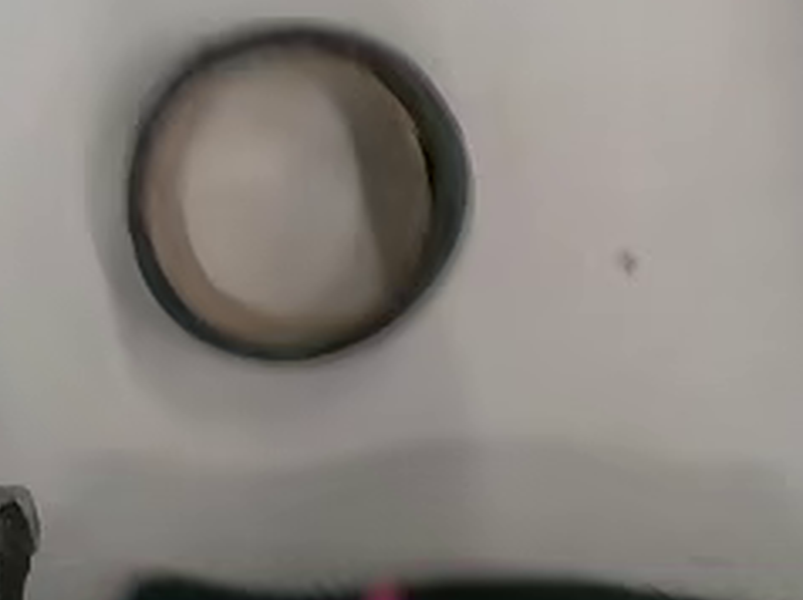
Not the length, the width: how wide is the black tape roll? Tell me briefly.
I'd say 38 mm.
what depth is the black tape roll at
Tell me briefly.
Roughly 152 mm from the viewpoint.
